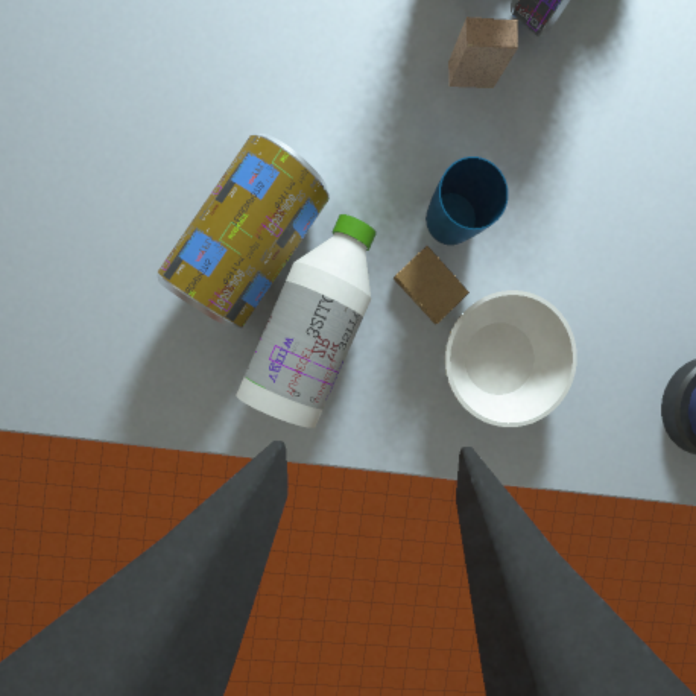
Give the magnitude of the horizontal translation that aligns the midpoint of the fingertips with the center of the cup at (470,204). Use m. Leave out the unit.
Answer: 0.162
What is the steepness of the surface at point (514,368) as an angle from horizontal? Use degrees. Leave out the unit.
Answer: 0
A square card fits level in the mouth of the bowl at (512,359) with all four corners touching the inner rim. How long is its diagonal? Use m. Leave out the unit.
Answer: 0.099
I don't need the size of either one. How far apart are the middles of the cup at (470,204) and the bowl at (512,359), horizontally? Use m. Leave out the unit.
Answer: 0.121
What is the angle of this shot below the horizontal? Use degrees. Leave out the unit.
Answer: 88
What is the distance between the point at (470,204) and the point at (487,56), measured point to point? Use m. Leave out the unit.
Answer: 0.100
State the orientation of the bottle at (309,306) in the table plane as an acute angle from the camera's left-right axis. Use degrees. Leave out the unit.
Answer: 66
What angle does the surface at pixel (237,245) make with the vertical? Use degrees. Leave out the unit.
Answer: 76
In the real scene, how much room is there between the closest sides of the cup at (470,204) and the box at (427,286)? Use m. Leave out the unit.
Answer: 0.010
